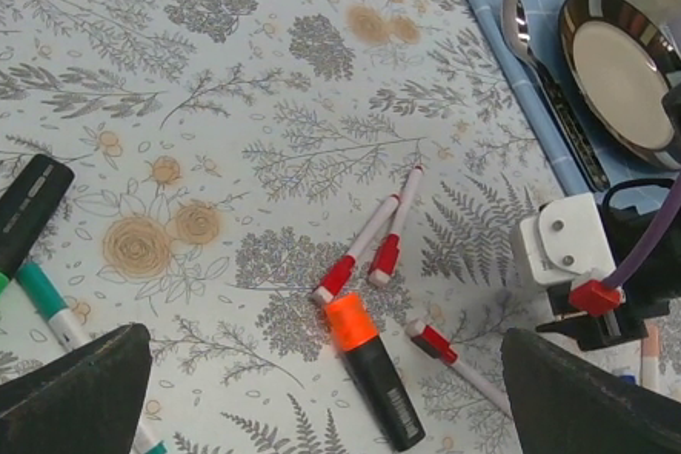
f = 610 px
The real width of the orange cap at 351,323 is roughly 0.024 metres.
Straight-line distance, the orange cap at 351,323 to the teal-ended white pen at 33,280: 0.185 metres.
